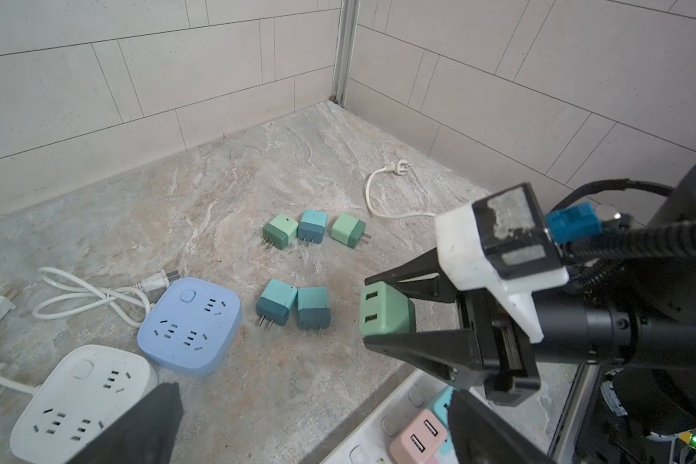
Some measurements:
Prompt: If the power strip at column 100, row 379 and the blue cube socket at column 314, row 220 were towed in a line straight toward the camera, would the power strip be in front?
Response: yes

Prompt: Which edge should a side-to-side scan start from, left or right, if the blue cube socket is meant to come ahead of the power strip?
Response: right

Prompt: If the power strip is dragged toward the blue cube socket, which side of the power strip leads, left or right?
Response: right

